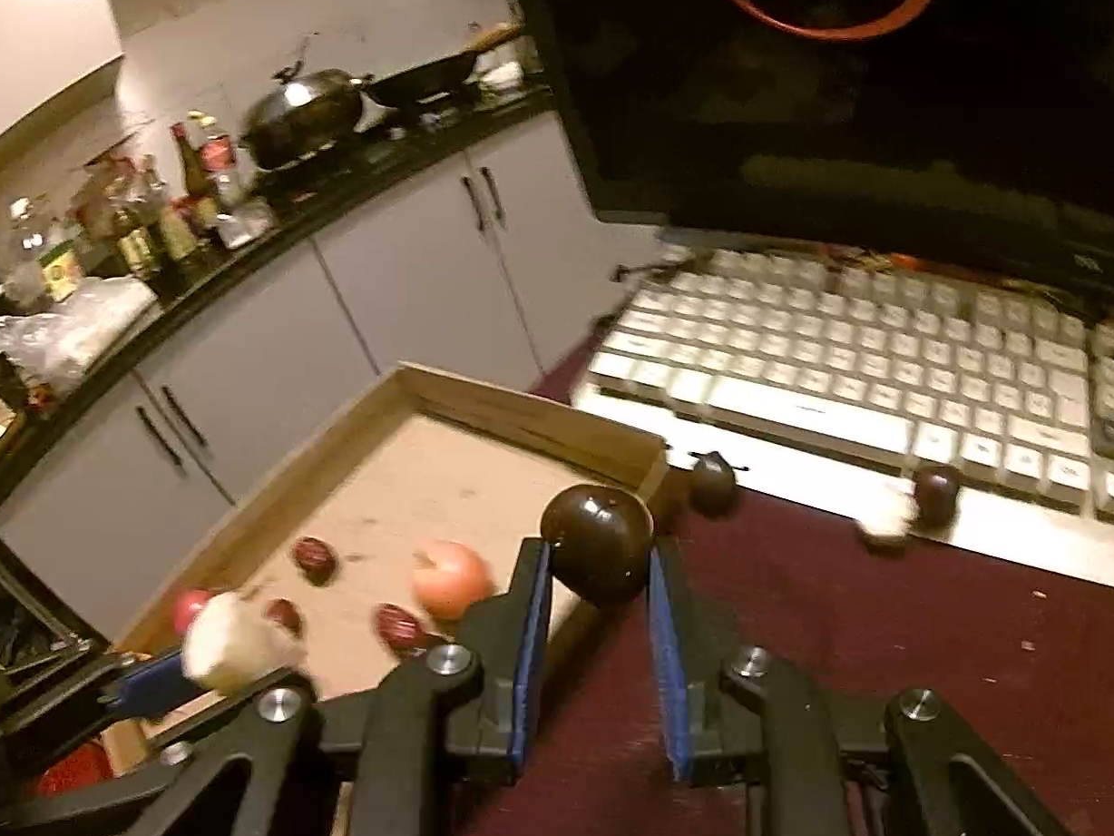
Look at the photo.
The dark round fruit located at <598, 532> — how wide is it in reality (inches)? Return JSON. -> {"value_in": 0.9}
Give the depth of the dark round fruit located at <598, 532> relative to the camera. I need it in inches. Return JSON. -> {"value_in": 4.5}
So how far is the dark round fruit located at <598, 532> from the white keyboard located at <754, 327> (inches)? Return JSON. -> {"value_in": 8.8}
